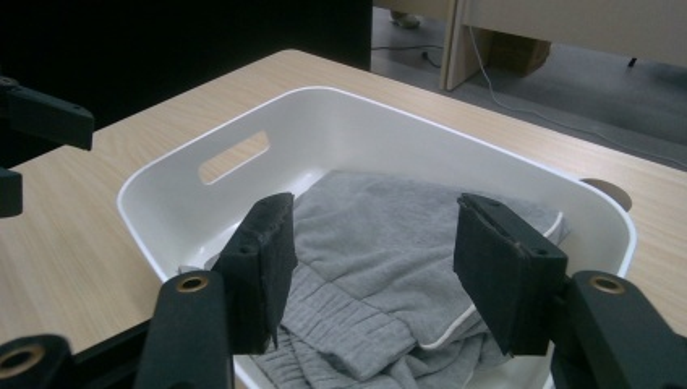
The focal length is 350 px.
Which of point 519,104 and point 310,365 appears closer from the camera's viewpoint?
point 310,365

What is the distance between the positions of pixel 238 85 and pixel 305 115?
0.273 meters

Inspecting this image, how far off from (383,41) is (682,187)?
2.339m

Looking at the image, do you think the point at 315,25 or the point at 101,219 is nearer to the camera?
the point at 101,219

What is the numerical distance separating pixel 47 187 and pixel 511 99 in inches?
76.22

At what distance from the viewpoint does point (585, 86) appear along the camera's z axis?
187.0cm

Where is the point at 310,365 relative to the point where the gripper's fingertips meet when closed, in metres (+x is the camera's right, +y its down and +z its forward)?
(-0.027, 0.089, 0.083)

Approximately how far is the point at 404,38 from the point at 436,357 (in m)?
2.559

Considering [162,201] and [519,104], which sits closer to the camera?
[162,201]

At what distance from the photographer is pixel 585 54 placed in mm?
2133

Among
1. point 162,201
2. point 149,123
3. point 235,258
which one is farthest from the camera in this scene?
point 149,123

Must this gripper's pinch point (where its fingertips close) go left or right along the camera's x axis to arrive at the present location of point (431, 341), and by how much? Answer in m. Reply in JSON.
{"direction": "right", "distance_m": 0.040}

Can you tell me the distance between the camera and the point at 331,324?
0.217 m

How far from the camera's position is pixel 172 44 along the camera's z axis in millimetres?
884

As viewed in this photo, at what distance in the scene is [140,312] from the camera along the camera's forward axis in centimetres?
27.5

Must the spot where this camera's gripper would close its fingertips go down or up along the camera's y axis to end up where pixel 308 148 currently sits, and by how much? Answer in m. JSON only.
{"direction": "up", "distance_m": 0.054}

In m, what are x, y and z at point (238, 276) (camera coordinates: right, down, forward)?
(-0.020, 0.016, 0.069)

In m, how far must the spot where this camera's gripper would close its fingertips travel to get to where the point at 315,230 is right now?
0.157

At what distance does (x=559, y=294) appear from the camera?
6.9 cm

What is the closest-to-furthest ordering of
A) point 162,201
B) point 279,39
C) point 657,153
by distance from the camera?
point 162,201, point 279,39, point 657,153

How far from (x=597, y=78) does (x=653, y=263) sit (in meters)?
2.125

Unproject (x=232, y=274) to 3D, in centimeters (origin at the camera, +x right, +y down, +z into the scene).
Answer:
(-2.2, 1.6, 6.9)

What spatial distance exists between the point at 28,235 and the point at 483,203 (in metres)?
0.431

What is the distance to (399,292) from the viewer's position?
0.735 ft

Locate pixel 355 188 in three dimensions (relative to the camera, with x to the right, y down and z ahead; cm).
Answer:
(1.2, -0.5, 32.2)

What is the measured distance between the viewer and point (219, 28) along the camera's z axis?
0.969 meters

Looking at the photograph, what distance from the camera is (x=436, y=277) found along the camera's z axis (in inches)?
8.33
